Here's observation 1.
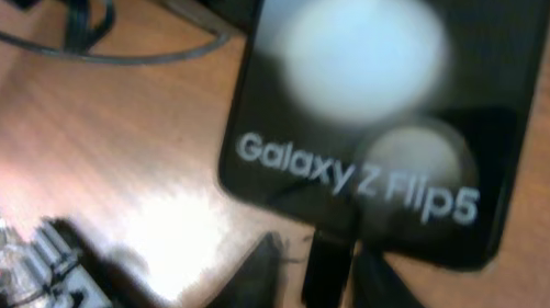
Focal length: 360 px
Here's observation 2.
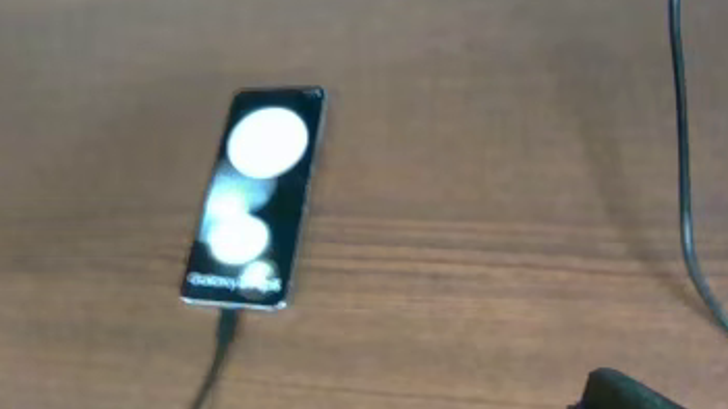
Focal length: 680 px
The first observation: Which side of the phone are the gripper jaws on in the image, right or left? left
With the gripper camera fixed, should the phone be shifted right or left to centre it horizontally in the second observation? right
